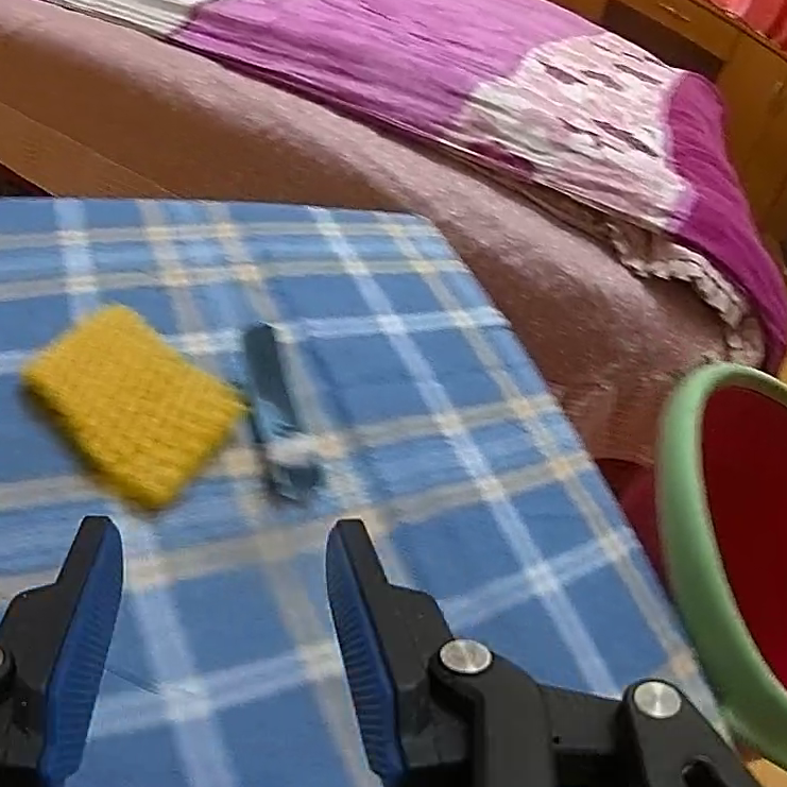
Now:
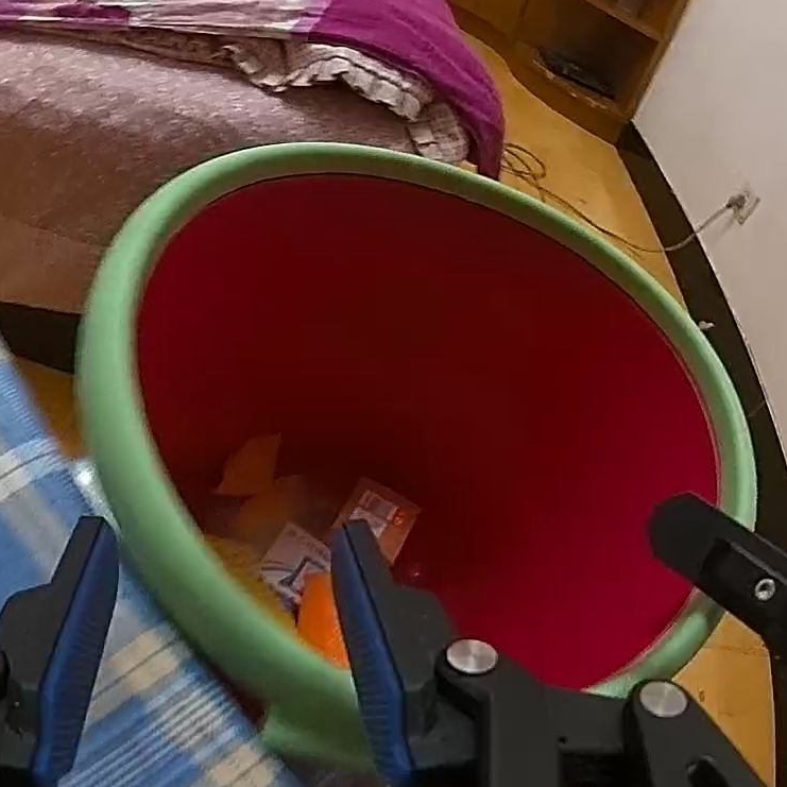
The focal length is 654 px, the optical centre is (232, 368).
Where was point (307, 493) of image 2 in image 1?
hidden
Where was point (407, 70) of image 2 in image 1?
[738, 286]
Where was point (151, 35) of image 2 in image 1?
[549, 194]
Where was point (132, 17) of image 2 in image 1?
[536, 173]
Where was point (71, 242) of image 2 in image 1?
hidden
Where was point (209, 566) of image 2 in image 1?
[733, 613]
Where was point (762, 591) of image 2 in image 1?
moved
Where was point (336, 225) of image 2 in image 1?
[736, 421]
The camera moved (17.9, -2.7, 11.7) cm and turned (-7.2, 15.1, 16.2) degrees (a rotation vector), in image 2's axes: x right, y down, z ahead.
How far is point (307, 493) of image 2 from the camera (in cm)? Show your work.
In image 1: hidden, so can't triangulate
Depth by eye: about 41.9 cm
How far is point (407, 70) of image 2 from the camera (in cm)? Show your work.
In image 1: (738, 286)
Lens distortion: too large to triangulate
Depth by eye: about 53.1 cm
